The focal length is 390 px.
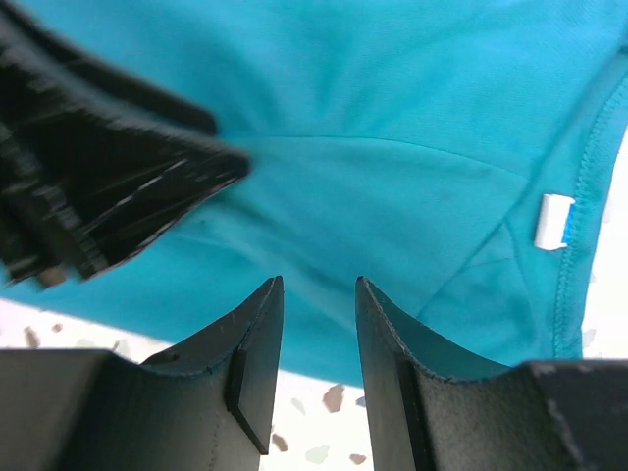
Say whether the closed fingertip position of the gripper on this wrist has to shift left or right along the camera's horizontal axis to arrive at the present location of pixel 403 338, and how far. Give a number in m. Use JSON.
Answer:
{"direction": "right", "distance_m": 0.020}

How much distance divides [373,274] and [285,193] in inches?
2.60

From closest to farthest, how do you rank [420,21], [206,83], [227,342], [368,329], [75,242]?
[227,342] < [368,329] < [75,242] < [420,21] < [206,83]

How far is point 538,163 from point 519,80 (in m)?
0.039

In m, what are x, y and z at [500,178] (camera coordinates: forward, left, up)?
(0.188, -0.088, 0.031)

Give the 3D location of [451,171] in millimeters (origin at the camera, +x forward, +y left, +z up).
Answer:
(193, -65, 35)

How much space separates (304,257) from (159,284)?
0.101 m

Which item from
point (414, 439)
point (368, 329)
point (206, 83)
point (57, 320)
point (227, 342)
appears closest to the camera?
point (414, 439)

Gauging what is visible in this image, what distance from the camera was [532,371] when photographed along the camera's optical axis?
0.032m

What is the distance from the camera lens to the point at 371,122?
198 mm

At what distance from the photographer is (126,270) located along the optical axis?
0.252 meters

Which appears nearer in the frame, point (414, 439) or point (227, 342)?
point (414, 439)

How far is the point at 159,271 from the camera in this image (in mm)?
246

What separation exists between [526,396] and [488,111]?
181 millimetres

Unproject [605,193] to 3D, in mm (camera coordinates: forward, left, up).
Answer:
(177, -132, 22)

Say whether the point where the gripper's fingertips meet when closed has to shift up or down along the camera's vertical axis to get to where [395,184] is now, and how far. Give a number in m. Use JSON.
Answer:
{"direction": "up", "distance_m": 0.047}

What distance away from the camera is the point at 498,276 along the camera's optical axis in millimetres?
196

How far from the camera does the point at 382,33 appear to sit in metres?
0.190

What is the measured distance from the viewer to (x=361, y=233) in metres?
0.210

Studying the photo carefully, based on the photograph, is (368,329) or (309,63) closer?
(368,329)

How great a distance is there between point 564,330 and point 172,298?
0.226 m

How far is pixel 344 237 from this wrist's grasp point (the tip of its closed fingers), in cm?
6.7

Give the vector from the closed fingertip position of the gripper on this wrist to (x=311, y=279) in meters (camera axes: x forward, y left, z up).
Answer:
(0.071, 0.004, -0.004)

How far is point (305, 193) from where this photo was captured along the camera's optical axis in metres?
0.213

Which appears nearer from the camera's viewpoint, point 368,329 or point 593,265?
point 368,329

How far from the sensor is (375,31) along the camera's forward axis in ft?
0.626
